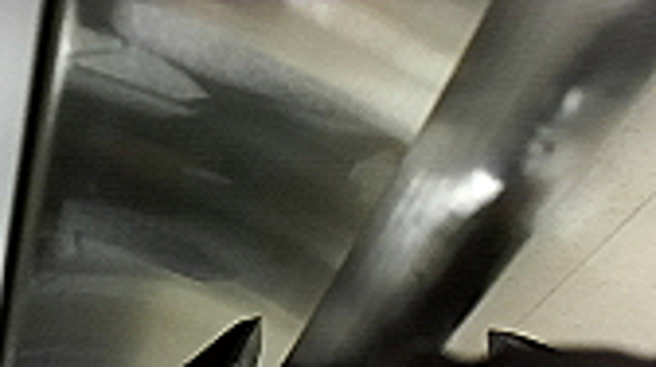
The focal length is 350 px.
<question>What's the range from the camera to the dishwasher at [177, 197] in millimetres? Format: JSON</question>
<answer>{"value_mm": 208}</answer>
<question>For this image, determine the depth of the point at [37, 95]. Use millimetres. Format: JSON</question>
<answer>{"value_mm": 167}</answer>
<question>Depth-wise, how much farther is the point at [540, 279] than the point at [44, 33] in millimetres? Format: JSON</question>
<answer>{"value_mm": 632}</answer>
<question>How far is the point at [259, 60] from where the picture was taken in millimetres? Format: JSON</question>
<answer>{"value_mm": 170}</answer>
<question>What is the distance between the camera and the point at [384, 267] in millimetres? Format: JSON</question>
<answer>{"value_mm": 187}</answer>
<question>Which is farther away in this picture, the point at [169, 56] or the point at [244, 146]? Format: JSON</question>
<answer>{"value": "point at [244, 146]"}</answer>
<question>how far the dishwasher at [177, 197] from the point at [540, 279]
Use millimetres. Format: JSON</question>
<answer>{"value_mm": 833}</answer>
